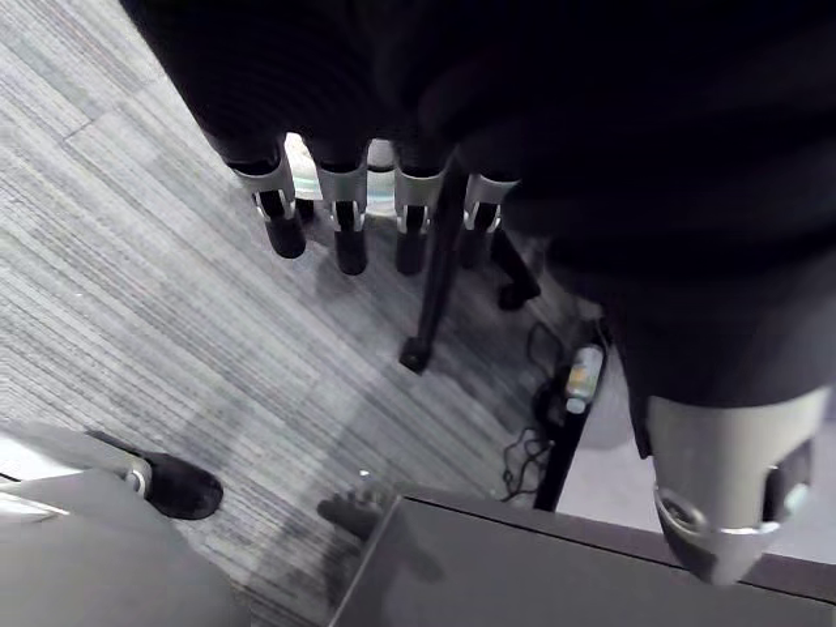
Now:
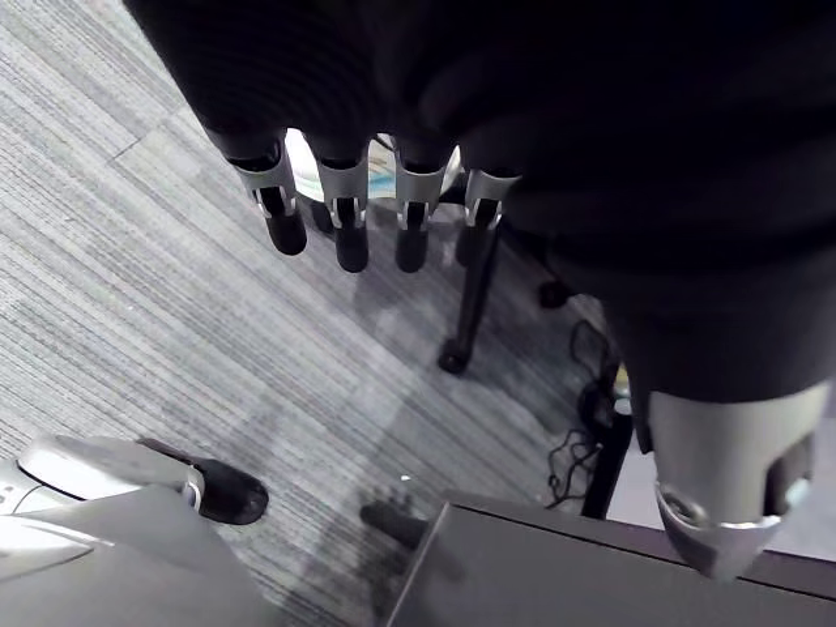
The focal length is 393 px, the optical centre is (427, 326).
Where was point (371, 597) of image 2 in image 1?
[326, 591]
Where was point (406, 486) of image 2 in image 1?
[365, 481]
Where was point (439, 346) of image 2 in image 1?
[400, 344]
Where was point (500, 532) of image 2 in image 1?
[452, 520]
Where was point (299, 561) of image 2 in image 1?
[254, 555]
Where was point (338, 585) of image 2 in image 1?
[294, 580]
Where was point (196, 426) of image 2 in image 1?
[147, 419]
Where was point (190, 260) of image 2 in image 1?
[144, 248]
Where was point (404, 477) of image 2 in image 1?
[363, 472]
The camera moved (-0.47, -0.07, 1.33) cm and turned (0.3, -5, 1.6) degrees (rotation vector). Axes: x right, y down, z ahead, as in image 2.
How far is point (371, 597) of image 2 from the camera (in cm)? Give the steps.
Same point in image 1: (326, 591)
Lens distortion: small
Corrected for the turn = (326, 591) rotated by (-0.3, 5, -1.6) degrees = (369, 592)
Shift in y = 592 - 597 = -5 px, too small to triangulate
Depth by eye: about 55.7 cm
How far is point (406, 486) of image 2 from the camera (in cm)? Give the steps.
Same point in image 1: (365, 481)
Lens distortion: small
Corrected for the turn = (365, 481) rotated by (-0.3, 5, -1.6) degrees = (404, 483)
Shift in y = 483 - 486 = -3 px, too small to triangulate
Depth by eye: about 61.3 cm
